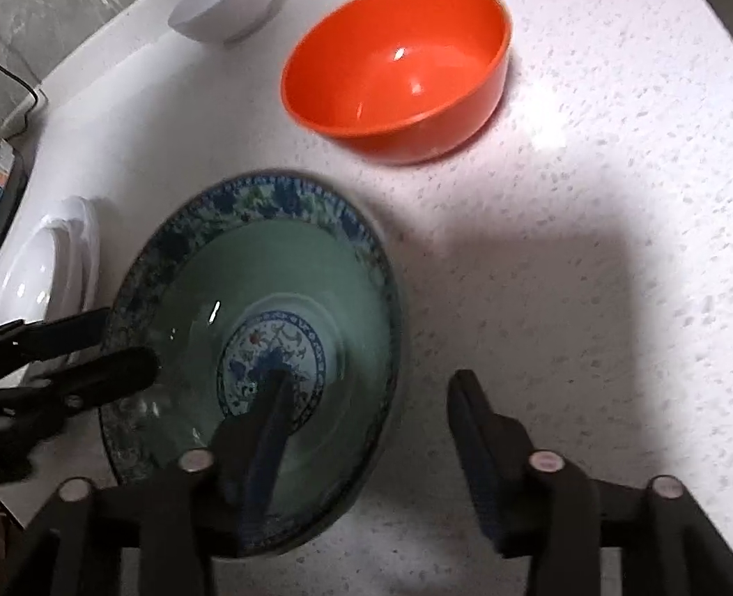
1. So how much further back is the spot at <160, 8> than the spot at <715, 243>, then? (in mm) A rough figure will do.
252 mm
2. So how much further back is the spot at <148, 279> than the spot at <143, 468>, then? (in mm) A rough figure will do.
33 mm
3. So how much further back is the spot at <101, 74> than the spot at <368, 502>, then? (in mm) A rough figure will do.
319 mm
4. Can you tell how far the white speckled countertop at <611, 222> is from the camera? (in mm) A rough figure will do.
150 mm
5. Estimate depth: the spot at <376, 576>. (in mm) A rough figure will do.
145 mm
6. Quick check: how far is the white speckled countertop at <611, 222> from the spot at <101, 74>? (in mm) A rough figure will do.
660 mm
